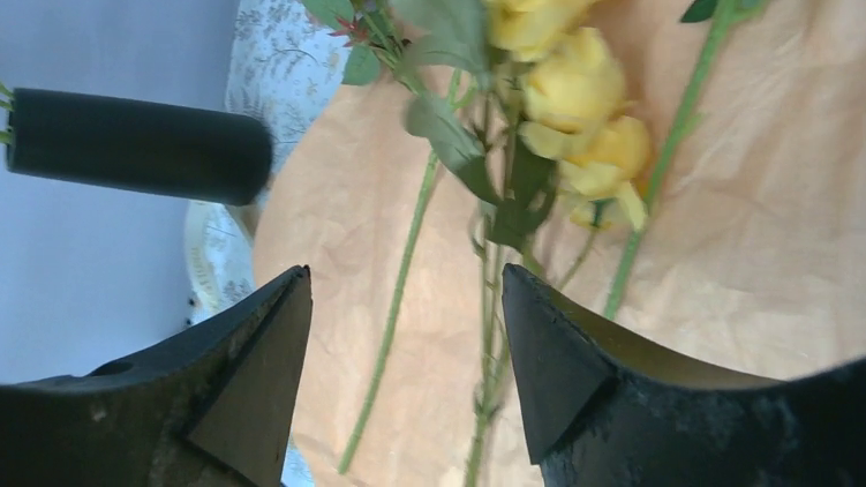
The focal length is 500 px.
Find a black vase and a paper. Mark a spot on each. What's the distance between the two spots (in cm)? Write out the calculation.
Black vase: at (106, 141), depth ~ 42.1 cm
Paper: at (761, 287), depth ~ 19.7 cm
Difference across the image ~ 40.8 cm
Depth difference = 42.1 - 19.7 = 22.4 cm
Distance = sqrt(difference across the image**2 + depth difference**2) = sqrt(40.8**2 + 22.4**2) = 46.5 cm
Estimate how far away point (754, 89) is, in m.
0.208
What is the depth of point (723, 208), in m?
0.210
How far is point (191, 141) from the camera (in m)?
0.465
